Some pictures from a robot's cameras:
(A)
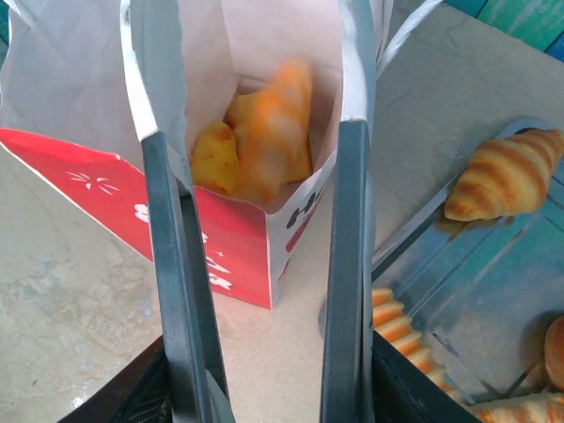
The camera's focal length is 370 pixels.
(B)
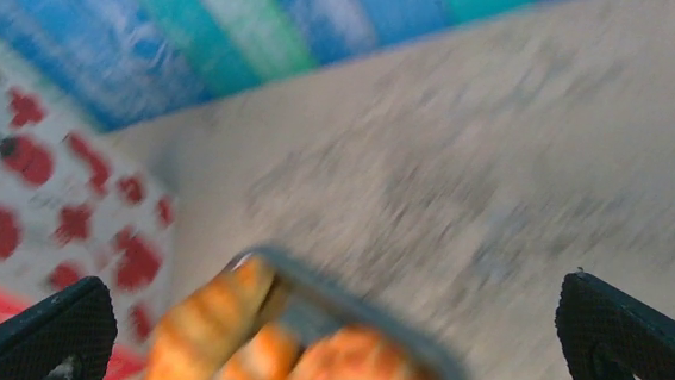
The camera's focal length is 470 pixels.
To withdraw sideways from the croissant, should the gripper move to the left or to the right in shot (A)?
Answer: Left
